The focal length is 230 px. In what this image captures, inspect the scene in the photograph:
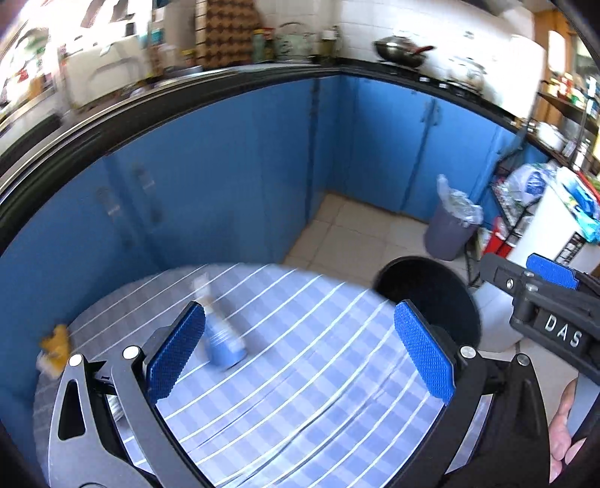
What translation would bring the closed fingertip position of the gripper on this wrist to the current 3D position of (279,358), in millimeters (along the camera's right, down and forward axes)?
(-19, 75, 67)

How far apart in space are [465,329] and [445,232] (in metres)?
0.80

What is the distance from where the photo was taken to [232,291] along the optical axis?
0.24 meters

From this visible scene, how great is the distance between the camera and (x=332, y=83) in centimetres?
81.2

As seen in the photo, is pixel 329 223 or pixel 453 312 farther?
pixel 329 223

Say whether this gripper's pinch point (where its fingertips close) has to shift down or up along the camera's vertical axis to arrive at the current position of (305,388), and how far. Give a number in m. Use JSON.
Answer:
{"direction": "down", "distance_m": 0.097}

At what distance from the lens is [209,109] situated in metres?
0.34

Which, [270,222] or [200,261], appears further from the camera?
[270,222]

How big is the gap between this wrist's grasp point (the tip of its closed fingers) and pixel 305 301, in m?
0.12

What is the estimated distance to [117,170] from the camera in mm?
225

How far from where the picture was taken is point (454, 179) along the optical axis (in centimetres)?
99.6

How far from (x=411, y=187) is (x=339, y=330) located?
1162 mm

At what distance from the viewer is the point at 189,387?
0.17m

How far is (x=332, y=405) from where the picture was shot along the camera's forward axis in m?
0.17

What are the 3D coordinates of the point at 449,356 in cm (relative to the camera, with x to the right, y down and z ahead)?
(5.3, 4.0, 6.2)

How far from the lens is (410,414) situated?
0.15 metres

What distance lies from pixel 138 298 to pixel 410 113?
47.16 inches

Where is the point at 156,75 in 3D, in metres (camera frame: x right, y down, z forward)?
(-0.499, -0.579, 0.534)

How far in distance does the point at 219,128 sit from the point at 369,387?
0.46 metres

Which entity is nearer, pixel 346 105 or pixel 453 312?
pixel 453 312

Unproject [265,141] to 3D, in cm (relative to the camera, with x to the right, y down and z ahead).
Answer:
(-8.8, -26.0, 55.8)

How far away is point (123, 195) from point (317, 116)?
75.2 cm

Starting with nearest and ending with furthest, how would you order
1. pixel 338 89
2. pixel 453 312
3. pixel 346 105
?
1. pixel 453 312
2. pixel 338 89
3. pixel 346 105

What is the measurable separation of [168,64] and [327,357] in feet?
3.15

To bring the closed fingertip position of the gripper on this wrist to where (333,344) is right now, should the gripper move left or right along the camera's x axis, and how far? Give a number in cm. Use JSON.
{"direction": "right", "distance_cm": 3.4}

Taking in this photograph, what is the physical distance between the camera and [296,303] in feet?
0.79

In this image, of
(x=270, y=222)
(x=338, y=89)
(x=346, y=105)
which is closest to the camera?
(x=270, y=222)
